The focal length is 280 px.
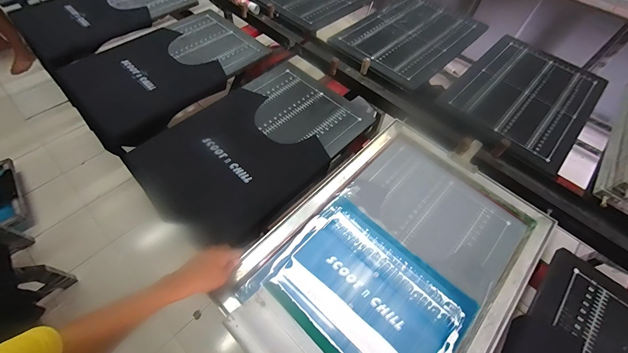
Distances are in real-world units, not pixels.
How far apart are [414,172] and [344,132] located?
0.226 m

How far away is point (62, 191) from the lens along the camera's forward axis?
4.833 ft

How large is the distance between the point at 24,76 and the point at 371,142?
2387mm

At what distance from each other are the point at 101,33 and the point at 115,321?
101.9cm

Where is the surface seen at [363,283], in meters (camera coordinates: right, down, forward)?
(0.104, 0.228, 0.588)

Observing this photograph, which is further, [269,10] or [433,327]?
[269,10]

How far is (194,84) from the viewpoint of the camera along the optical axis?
33.97 inches

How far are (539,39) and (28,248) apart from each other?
3204mm

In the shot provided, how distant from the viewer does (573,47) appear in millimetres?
1739

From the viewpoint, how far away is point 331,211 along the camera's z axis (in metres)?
0.673

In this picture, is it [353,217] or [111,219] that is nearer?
[353,217]

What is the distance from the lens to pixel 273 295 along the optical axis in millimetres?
551

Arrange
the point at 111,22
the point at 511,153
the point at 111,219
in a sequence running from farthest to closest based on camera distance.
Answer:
1. the point at 111,219
2. the point at 111,22
3. the point at 511,153

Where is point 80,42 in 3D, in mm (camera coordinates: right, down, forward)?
(-801, -460, 950)

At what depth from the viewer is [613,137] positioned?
0.784 m

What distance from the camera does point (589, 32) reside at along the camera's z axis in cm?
165.1

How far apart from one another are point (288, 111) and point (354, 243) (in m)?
0.439

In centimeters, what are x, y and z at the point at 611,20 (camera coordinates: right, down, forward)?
(167.4, -87.9, 155.7)

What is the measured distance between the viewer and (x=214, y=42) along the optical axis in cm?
100.8

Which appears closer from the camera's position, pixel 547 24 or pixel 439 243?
pixel 439 243

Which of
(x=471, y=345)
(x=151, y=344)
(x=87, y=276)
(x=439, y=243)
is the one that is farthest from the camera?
(x=87, y=276)

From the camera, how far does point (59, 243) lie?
4.511 ft

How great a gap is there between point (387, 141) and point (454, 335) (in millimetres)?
478
